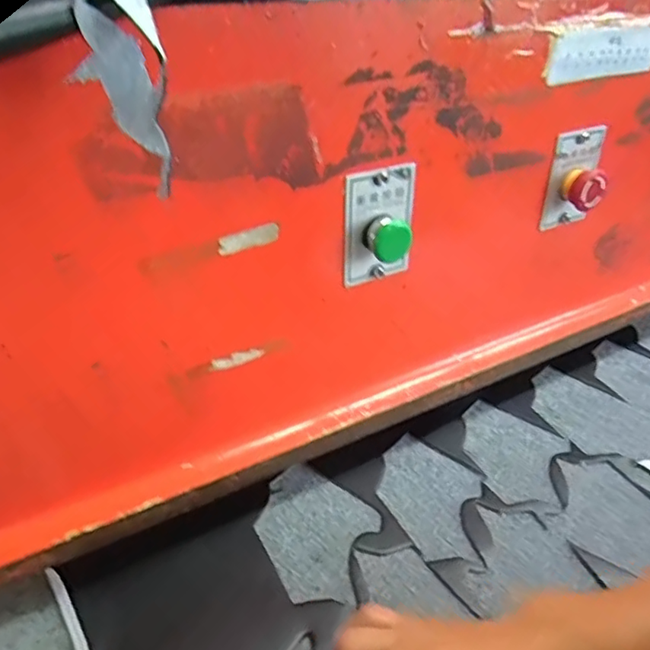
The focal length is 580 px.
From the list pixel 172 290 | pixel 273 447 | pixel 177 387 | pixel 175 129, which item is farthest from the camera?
pixel 273 447

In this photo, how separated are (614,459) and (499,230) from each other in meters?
0.265

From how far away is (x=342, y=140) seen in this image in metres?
0.387

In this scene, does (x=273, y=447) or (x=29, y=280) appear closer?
(x=29, y=280)

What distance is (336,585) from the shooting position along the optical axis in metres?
0.454

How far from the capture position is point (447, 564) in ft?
1.539

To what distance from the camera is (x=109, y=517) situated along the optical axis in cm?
42.7

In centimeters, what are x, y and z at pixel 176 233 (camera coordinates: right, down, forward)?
(-9.4, -5.8, 36.3)

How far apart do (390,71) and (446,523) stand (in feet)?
1.201

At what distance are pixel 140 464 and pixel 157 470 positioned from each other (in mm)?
17

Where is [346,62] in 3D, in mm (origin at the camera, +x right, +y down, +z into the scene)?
(14, -165, 359)

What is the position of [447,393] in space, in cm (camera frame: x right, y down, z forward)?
(11.8, 6.6, 55.5)

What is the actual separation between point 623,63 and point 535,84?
100mm

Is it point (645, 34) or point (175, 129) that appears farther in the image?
point (645, 34)

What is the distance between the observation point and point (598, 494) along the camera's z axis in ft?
1.717

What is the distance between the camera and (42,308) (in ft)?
1.138

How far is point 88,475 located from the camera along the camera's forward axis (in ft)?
1.353

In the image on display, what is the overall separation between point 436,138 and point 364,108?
7.2 cm

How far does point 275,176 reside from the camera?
37.7cm

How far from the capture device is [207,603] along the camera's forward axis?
0.443 meters

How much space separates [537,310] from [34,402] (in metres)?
0.569

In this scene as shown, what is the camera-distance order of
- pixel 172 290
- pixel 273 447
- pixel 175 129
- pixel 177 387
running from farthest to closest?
pixel 273 447 → pixel 177 387 → pixel 172 290 → pixel 175 129

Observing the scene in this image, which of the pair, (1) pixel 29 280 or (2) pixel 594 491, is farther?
(2) pixel 594 491
